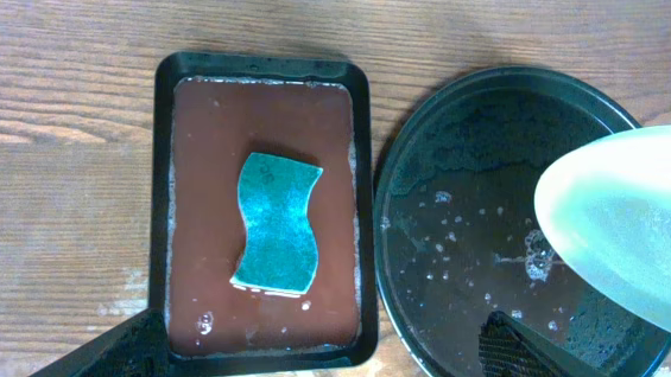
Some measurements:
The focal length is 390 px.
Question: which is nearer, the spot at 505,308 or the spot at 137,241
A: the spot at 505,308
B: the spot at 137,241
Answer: B

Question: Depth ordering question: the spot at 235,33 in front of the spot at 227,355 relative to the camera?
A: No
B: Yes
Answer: A

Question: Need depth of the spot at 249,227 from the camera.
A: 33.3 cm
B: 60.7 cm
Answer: A

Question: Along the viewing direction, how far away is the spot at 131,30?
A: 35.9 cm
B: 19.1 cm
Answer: A

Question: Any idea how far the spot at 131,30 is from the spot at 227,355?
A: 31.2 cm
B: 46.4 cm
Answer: A

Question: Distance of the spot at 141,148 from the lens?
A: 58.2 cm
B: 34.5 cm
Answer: B

